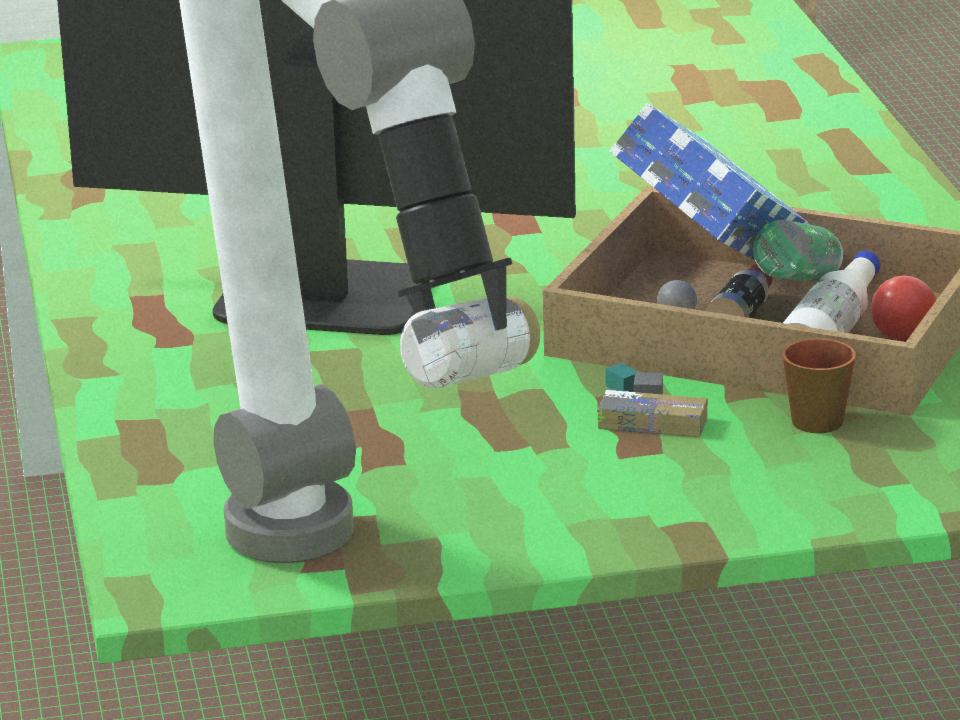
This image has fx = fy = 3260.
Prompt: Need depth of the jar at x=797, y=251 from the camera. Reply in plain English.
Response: The photo places the jar at x=797, y=251 at a depth of 11.0 feet.

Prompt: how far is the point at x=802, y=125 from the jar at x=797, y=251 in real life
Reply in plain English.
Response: The distance from the jar at x=797, y=251 to the point at x=802, y=125 is 2.2 feet.

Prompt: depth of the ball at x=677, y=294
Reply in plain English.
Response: The ball at x=677, y=294 has a depth from the camera of 11.4 feet.

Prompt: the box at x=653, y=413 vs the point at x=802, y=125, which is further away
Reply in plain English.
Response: Checking the box at x=653, y=413 against the point at x=802, y=125, the farther from the camera turns out to be the point at x=802, y=125.

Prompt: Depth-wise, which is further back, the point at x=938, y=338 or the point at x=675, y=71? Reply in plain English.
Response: Between the point at x=938, y=338 and the point at x=675, y=71, the one lying at greater depth is the point at x=675, y=71.

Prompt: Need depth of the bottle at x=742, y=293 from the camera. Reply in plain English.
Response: From where the picture was taken, the bottle at x=742, y=293 is about 11.3 feet away.

